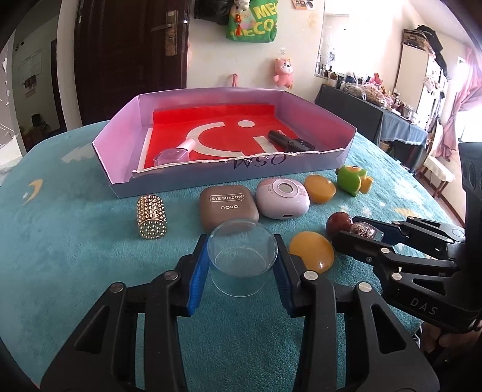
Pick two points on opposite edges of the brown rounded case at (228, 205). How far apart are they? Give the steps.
Actual size ~ 4.7 cm
Edge pixels: (199, 212), (253, 199)
Size in pixels = sqrt((253 - 199)**2 + (212 - 199)**2) = 56 px
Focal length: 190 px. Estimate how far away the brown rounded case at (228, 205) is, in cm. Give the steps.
Distance = focal length * actual size / size in pixels = 190 * 4.7 / 56 = 15.9 cm
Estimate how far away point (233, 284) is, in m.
0.093
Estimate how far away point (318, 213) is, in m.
0.180
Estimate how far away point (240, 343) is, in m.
0.086
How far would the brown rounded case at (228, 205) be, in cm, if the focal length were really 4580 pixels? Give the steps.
Distance = focal length * actual size / size in pixels = 4580 * 4.7 / 56 = 384.4 cm
